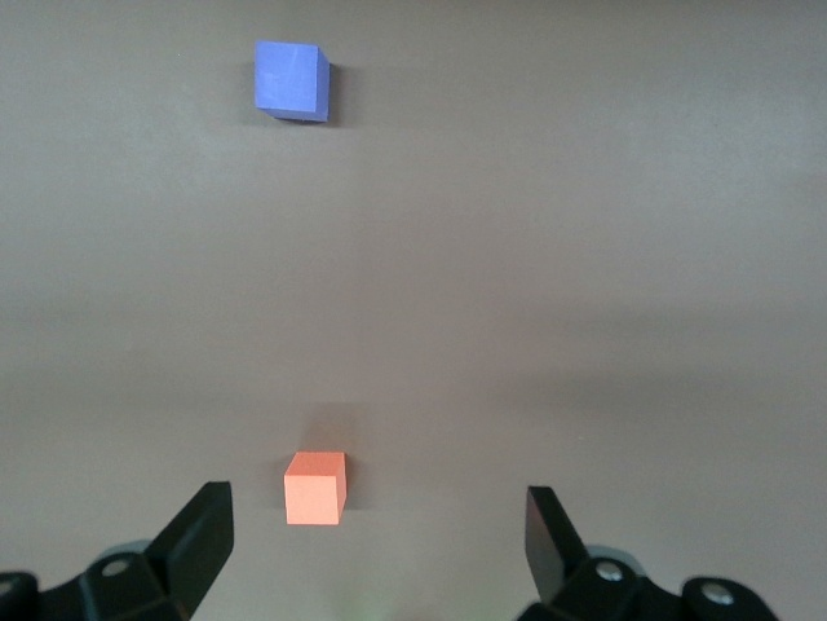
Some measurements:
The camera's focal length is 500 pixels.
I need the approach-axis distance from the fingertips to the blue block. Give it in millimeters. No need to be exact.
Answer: 345 mm
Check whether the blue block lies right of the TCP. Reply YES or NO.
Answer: NO
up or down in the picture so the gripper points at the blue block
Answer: Up
